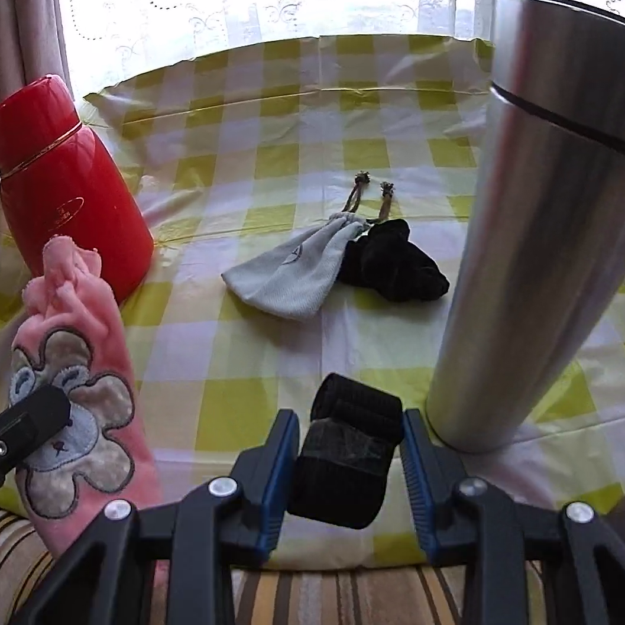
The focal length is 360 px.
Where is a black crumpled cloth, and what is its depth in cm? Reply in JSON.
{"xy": [392, 263], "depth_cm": 27.1}
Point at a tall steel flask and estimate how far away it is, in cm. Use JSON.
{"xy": [563, 239], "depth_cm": 8.7}
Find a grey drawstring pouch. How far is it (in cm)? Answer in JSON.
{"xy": [291, 275], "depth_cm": 27.9}
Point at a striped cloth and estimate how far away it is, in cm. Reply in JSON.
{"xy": [345, 618], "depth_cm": 13.2}
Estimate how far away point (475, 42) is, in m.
0.432
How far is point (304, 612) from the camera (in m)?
0.136
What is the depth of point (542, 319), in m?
0.111
